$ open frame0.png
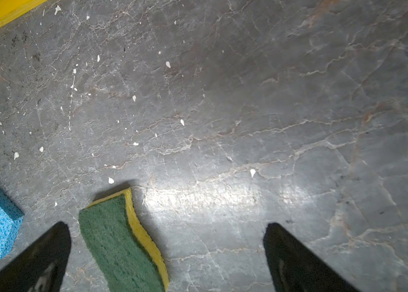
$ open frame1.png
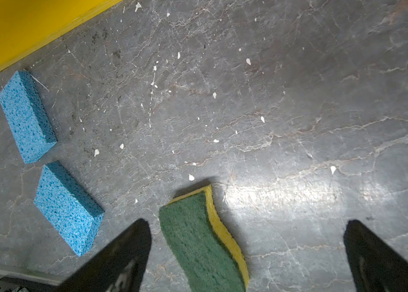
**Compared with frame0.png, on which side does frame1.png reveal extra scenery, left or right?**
Left

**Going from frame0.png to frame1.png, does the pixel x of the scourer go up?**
Yes

